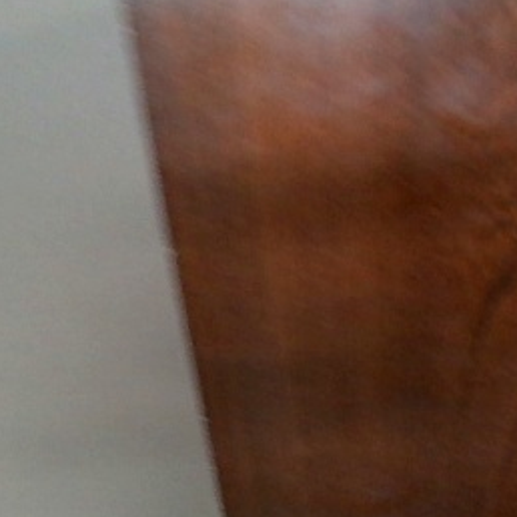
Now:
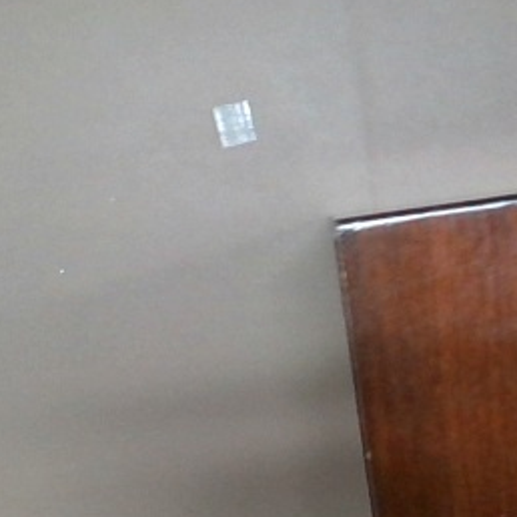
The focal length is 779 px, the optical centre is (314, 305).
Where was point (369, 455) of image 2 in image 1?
[172, 252]
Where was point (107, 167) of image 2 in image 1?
out of view
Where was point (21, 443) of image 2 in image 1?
out of view
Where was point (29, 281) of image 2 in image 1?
out of view
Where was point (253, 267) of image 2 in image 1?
[123, 36]
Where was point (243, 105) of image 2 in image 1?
out of view
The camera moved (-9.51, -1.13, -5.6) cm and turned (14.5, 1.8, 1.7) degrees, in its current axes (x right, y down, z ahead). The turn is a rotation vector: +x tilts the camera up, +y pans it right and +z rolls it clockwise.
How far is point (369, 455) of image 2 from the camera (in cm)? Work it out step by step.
Match in image 1: (172, 252)
Lens distortion: small
Corrected for the turn = (172, 252) rotated by (-14.5, -1.8, -1.7) degrees = (145, 456)
Shift in x = 145 − 369 = -224 px
Pixels from centre = 145 − 314 = -169 px
Depth = (focal length × move right − pixels from centre × move ahead) / shift = (779 × (-9.51) − (-169) × (-5.6)) / (-224) = (-7408.29 − 946.4) / (-224) = -8354.69 / (-224) = 37.3 cm
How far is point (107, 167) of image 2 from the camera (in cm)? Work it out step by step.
Match in image 1: out of view, so can't triangulate
Depth ≈ 55.8 cm
